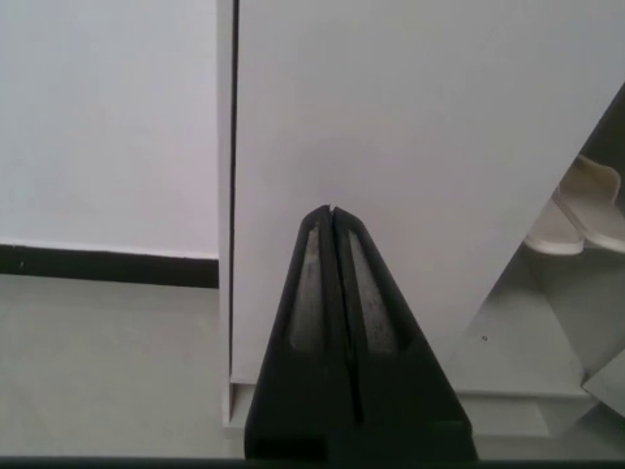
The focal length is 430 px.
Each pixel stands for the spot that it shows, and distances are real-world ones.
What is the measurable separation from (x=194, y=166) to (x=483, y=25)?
17.39 inches

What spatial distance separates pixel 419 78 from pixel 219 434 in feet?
1.70

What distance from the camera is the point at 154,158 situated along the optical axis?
581mm

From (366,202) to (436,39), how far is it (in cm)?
11.4

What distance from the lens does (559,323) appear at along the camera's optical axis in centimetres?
62.5

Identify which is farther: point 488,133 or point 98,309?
point 98,309

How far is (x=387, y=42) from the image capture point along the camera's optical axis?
9.29 inches

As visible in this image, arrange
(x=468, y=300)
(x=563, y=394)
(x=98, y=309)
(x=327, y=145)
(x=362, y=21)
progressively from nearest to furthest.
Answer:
(x=362, y=21)
(x=327, y=145)
(x=468, y=300)
(x=563, y=394)
(x=98, y=309)

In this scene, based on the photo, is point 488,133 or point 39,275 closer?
point 488,133

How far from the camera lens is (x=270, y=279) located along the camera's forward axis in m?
0.35

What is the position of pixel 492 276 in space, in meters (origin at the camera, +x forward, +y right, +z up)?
(0.367, 0.152, -0.036)

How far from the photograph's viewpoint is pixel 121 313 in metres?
0.68

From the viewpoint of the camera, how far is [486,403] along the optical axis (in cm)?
64.2

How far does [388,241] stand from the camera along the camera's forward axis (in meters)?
0.34

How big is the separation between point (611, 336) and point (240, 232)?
0.49 meters

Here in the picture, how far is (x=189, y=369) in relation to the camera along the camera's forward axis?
63.0 cm

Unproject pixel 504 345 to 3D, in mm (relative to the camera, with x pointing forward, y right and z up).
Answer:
(585, 260, -151)

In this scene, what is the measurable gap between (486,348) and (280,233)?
393 millimetres

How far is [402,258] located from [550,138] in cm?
13.3

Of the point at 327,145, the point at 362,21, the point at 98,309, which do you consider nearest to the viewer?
the point at 362,21

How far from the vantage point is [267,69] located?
24.1 cm

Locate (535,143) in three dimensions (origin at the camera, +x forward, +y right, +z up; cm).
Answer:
(28.4, 14.5, 5.9)

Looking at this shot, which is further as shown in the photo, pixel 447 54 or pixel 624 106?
pixel 624 106
